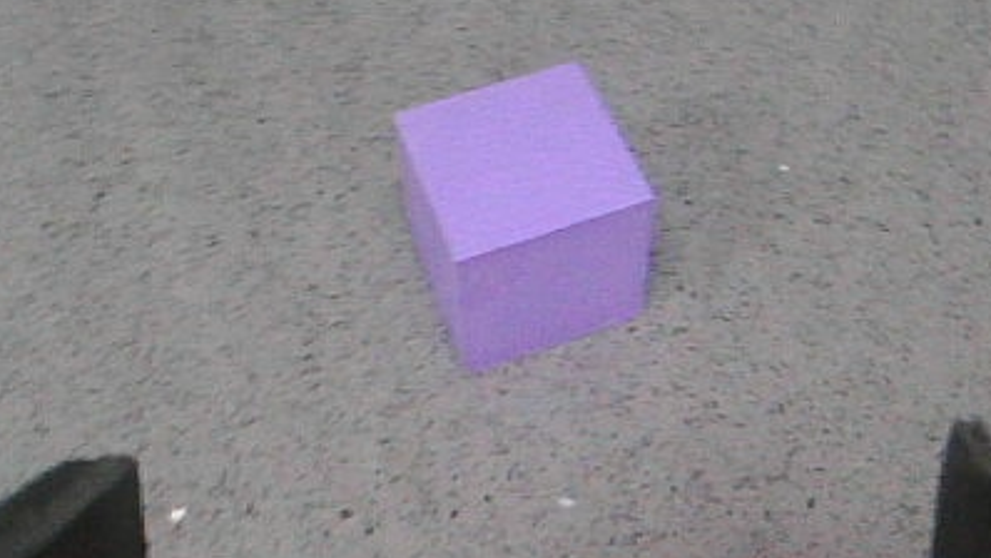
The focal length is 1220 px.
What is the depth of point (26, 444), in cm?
37.1
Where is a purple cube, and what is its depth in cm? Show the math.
Location: (534, 205)
Opposite edges: (490, 87), (574, 337)
Span in the image = √((574 − 490)² + (337 − 87)²) = 264 px
Real span ≈ 8.2 cm
Distance = focal length × real span / span in the image = 1220 × 8.2 / 264 = 37.9 cm
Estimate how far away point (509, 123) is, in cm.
36.5
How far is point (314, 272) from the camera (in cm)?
40.7
